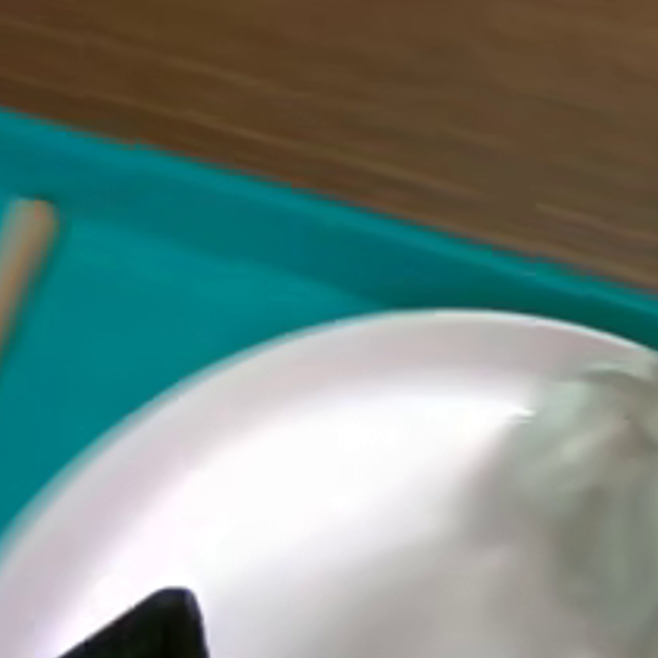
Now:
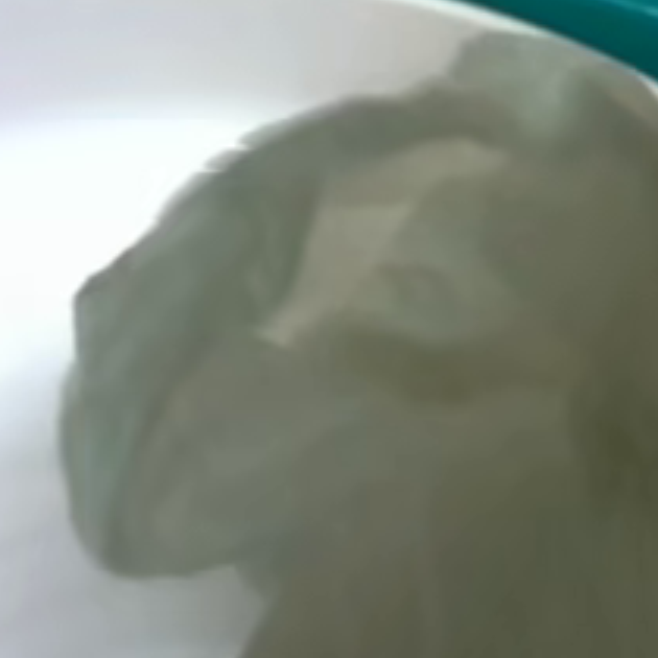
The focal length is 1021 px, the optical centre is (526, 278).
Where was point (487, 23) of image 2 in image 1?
[610, 338]
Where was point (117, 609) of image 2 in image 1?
[429, 638]
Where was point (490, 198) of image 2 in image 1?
[613, 425]
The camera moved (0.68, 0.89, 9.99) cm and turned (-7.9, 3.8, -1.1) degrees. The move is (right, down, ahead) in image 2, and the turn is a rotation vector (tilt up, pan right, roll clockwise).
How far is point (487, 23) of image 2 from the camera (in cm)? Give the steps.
In image 1: (610, 338)
Lens distortion: small
With the camera's turn undone = (610, 338) rotated by (7.9, -3.8, 1.1) degrees = (542, 198)
Parallax in y = 198 - 23 = 175 px
Pixels from centre = 198 - 278 = -80 px
Depth = (focal length · move down - pixels from centre · move ahead) / parallax = (1021 · 0.89 - (-80) · 9.99) / 175 = (908.69 - (-799.2)) / 175 = 1707.89 / 175 = 9.8 cm
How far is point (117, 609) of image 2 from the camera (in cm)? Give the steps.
In image 1: (429, 638)
Lens distortion: small
With the camera's turn undone = (429, 638) rotated by (7.9, -3.8, 1.1) degrees = (360, 486)
Parallax in x = 360 - 117 = 243 px
Pixels from centre = 360 - 526 = -166 px
Depth = (focal length · move right - pixels from centre · move ahead) / parallax = (1021 · 0.68 - (-166) · 9.99) / 243 = (694.28 - (-1658.34)) / 243 = 2352.62 / 243 = 9.7 cm
